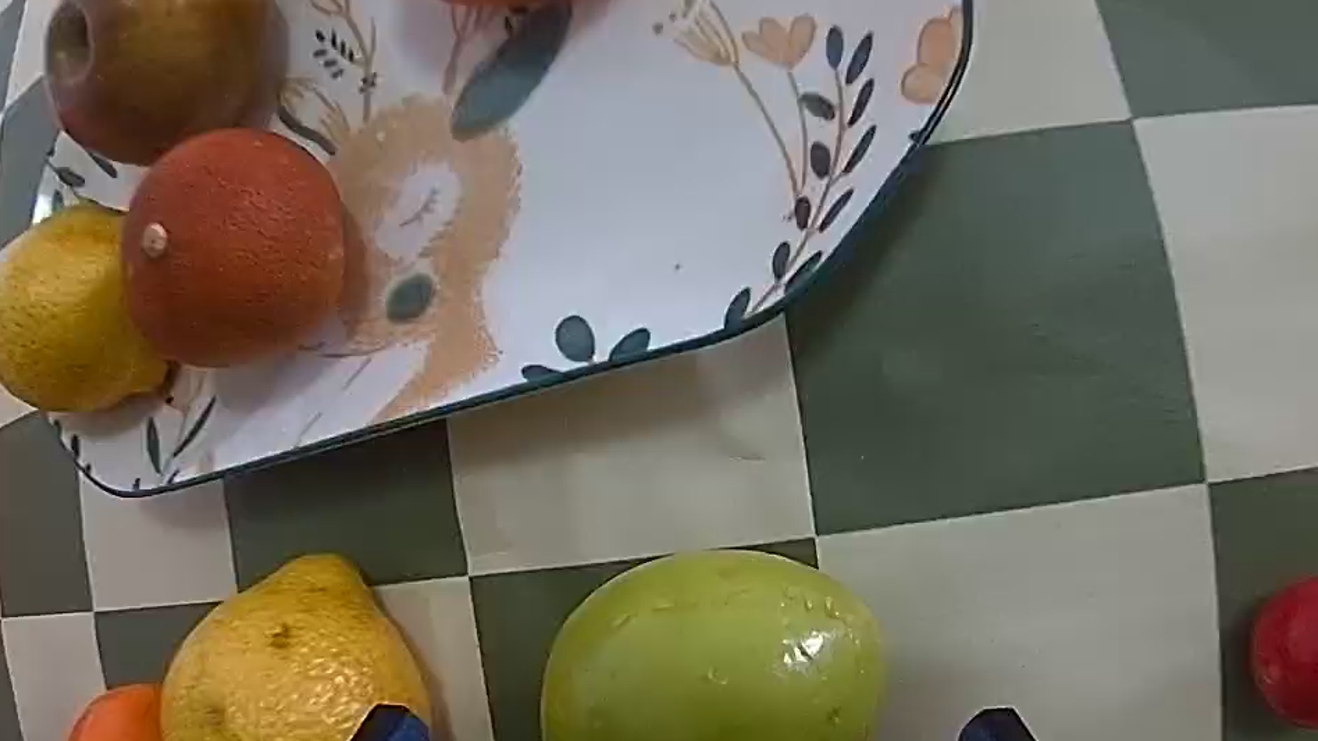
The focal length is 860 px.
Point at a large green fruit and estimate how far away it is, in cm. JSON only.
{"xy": [708, 688], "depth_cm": 12.5}
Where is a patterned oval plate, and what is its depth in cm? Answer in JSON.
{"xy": [615, 174], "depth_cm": 16.6}
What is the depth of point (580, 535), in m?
0.178
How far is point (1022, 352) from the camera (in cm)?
15.2
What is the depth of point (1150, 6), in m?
0.140
